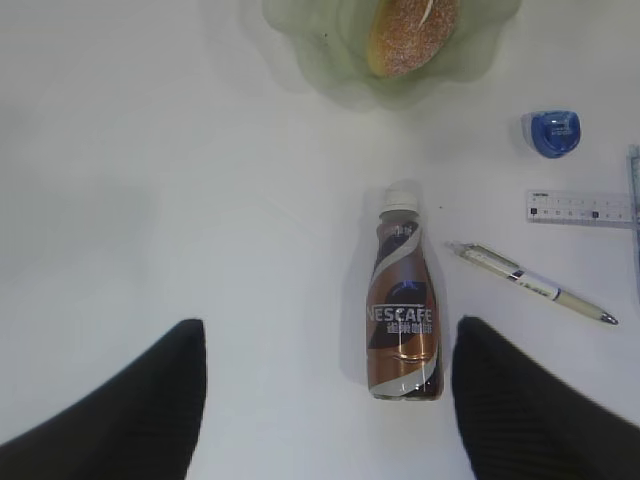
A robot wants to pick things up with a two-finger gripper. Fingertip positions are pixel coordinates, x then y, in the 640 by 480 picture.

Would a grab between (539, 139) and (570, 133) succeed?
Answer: No

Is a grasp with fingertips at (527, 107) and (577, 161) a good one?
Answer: Yes

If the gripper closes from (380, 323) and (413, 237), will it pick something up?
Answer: No

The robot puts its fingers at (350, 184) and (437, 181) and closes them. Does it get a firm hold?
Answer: No

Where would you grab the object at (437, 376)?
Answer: [[352, 289], [446, 289]]

